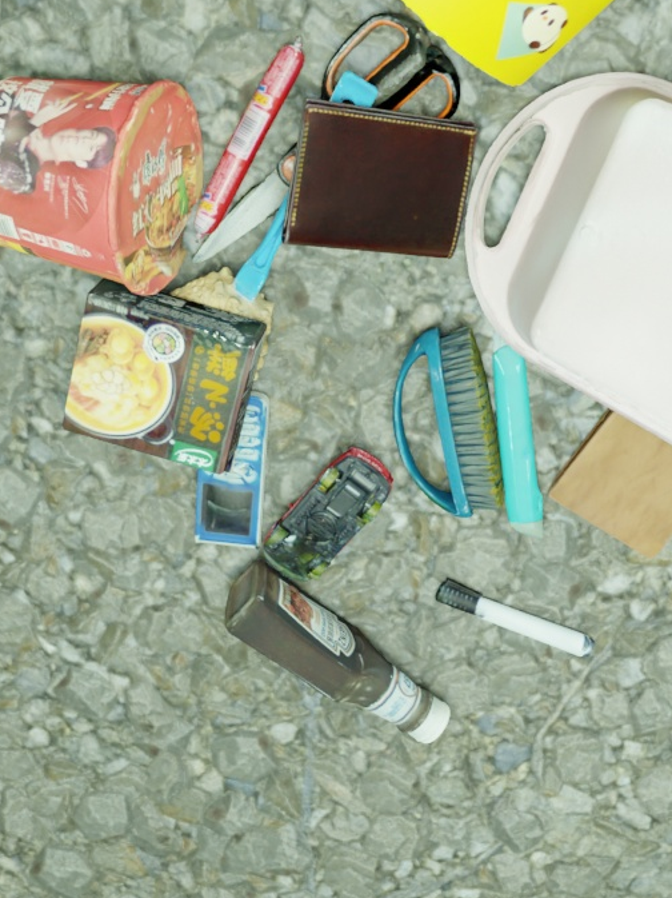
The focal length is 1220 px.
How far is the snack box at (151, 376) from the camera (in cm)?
83.5
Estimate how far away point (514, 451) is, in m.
0.899
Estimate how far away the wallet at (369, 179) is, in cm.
81.2
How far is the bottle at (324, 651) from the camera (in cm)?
93.4
